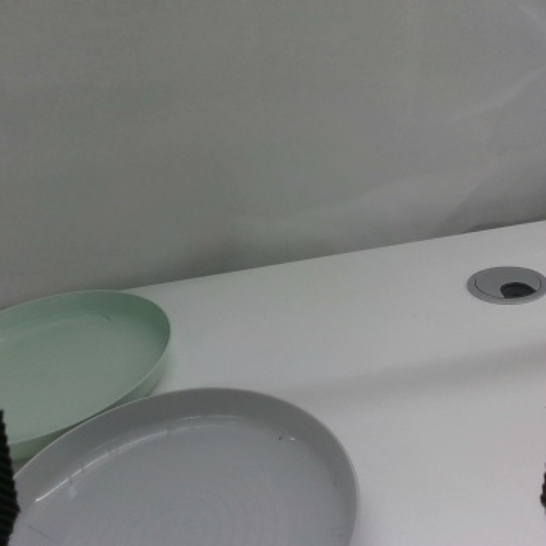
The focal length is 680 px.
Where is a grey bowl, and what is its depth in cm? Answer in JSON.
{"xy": [181, 478], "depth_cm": 37.2}
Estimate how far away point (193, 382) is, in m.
0.457
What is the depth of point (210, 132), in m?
0.574
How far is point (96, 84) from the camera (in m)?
0.542
